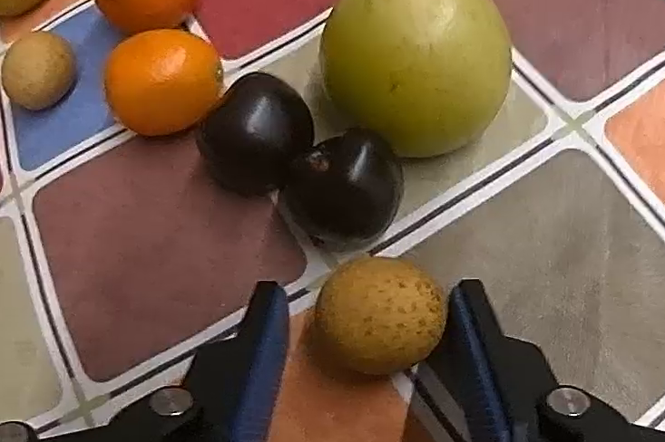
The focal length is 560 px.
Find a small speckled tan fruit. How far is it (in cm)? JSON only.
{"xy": [382, 313], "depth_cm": 10.5}
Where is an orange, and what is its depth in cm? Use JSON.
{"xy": [165, 76], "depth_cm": 14.2}
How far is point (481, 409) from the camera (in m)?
0.086
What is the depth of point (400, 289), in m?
0.108
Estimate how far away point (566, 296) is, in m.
0.125
